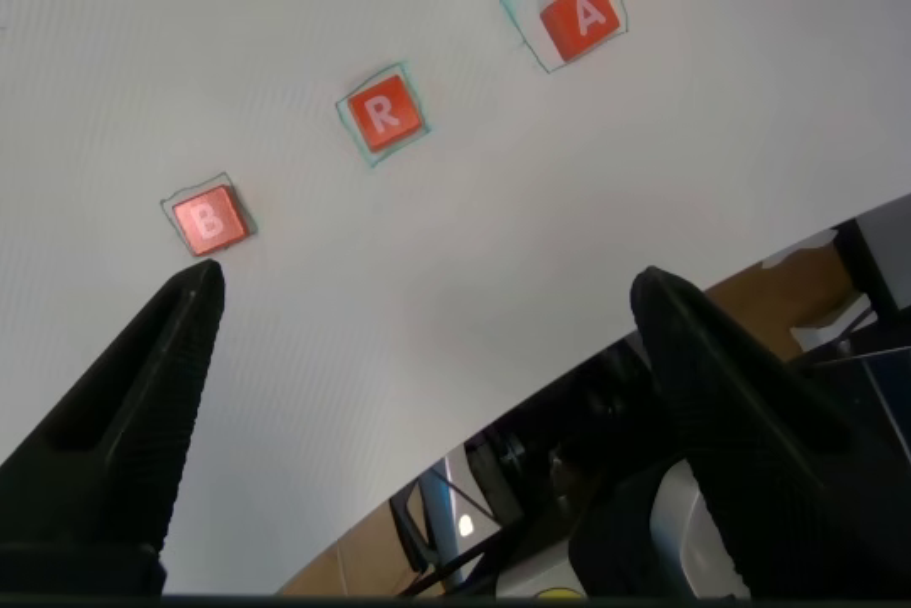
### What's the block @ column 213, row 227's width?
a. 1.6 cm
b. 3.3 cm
b

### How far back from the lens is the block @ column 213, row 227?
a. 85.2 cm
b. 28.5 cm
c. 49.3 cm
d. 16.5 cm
b

